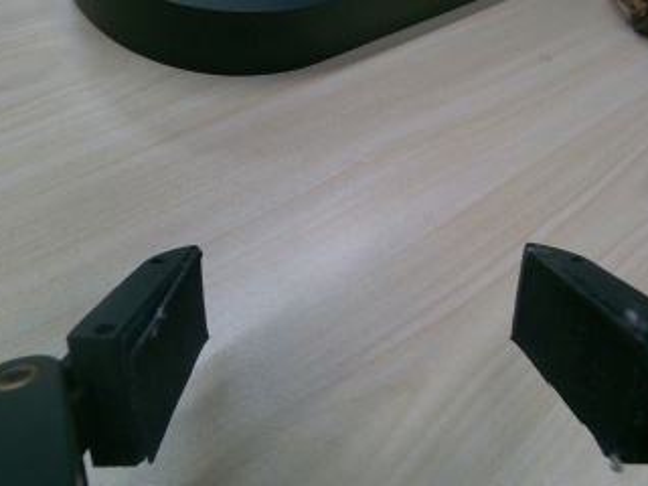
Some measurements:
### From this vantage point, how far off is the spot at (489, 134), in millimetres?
It's 190 millimetres away.

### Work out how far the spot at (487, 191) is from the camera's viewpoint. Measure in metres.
Close to 0.175 metres.

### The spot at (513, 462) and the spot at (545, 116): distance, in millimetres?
Estimated: 149 millimetres.

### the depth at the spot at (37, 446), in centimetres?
4.9 centimetres, roughly.

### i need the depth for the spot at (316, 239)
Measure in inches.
About 6.0 inches from the camera.

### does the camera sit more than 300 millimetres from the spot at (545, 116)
no

